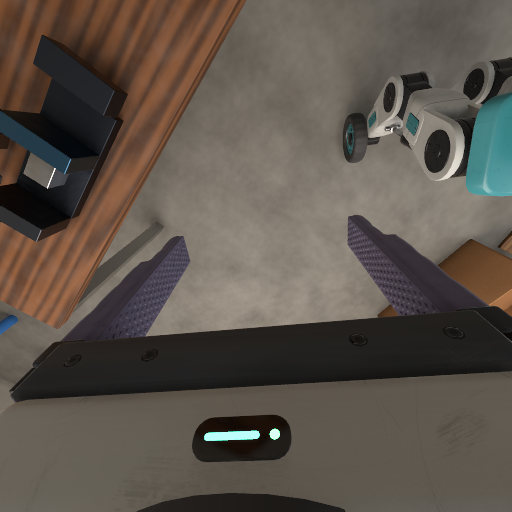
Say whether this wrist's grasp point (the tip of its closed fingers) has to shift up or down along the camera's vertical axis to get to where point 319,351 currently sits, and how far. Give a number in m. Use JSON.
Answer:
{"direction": "down", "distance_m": 0.038}

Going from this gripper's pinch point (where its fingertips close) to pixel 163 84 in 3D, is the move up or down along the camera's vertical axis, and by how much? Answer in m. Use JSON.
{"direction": "up", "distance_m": 0.327}

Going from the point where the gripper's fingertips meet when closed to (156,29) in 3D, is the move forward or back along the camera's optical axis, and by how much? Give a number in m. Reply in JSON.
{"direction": "forward", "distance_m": 0.269}

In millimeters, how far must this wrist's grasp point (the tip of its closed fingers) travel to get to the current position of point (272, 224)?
1287

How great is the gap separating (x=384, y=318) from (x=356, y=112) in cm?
142.4

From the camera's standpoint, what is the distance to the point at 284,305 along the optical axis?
1.712 metres

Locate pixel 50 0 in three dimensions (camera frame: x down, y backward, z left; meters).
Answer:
(-0.459, -0.465, 0.369)

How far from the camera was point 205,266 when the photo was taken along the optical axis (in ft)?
5.281

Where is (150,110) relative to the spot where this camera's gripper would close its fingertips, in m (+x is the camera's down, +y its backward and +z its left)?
(-0.287, -0.325, 0.224)

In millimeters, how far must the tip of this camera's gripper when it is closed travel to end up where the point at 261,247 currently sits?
1336

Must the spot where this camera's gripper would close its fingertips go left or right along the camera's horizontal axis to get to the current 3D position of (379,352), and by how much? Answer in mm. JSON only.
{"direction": "right", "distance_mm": 24}

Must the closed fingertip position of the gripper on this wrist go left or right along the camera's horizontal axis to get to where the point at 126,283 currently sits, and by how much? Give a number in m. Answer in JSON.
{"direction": "left", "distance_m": 0.079}

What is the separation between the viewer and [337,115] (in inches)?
48.85

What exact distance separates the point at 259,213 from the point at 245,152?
327mm

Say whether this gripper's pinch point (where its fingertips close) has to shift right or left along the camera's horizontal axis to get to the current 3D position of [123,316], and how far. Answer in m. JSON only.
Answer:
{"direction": "left", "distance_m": 0.069}

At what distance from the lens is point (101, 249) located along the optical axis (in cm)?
67.2

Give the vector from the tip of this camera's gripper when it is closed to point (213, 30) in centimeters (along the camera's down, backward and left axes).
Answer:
(-40.1, -26.7, 8.5)

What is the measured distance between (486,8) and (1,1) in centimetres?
162.3

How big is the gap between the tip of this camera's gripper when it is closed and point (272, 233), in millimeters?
1304

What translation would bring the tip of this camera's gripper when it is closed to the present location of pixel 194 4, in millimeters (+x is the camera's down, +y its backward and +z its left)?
(-434, -252, 117)
